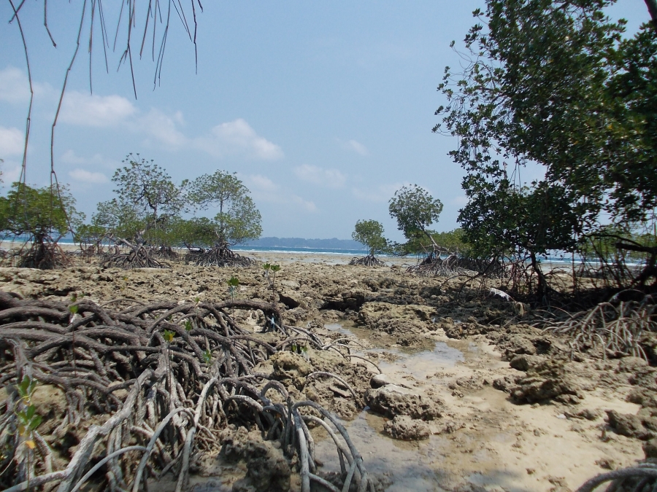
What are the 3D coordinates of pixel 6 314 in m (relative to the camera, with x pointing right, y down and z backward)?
(-2.38, 0.51, -2.88)

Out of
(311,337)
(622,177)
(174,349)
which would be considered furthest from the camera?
(622,177)

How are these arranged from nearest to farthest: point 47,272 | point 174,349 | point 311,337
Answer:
point 174,349 < point 311,337 < point 47,272

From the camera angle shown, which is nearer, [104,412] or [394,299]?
[104,412]

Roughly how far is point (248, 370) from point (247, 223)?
22.7m

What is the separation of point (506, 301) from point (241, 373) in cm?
688

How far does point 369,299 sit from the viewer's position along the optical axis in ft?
30.6

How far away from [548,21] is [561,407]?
7454 mm

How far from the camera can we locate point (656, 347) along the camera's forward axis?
4938 millimetres

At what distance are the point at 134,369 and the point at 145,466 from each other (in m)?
0.94

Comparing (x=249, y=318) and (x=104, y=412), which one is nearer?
(x=104, y=412)

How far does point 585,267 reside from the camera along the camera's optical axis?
8.12 m

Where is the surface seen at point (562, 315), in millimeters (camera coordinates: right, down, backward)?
(4441, 1316, -7422)

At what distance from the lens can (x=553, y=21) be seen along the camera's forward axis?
7.60 metres

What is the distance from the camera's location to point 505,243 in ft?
27.9

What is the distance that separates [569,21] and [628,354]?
6.15 meters

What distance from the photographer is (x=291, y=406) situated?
2.62 metres

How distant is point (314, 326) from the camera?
23.1ft

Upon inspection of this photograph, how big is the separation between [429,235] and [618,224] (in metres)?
13.6

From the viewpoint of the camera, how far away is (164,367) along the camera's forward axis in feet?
9.19

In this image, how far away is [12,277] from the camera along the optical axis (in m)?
7.54

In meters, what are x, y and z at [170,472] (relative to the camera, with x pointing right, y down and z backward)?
(-1.00, 1.43, -2.46)
